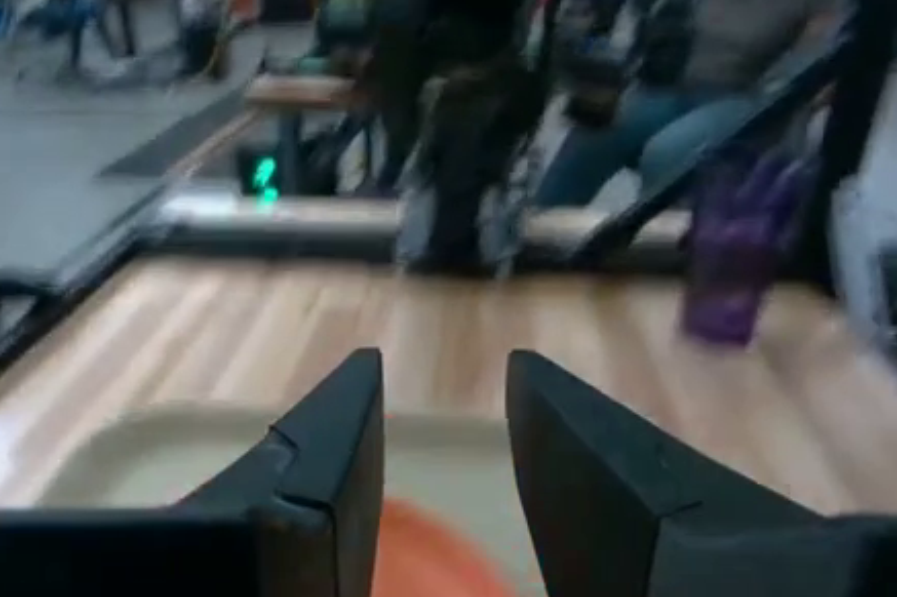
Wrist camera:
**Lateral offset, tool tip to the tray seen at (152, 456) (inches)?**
Best guess: 7.1 in to the left.

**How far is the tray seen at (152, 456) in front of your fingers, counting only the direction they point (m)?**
Estimated 0.282 m.

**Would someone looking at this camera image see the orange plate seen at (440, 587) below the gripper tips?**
Yes.

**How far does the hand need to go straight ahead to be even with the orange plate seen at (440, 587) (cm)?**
Approx. 17.3 cm.

